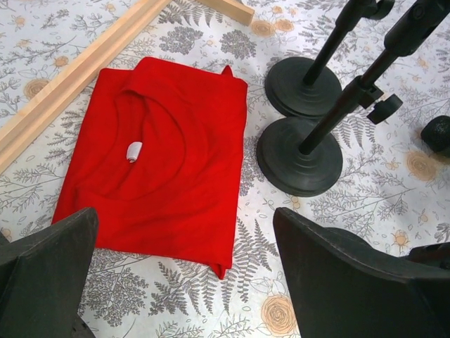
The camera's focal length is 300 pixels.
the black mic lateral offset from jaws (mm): right: 334
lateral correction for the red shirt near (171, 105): left
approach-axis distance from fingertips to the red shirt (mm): 223
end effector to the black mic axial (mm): 204
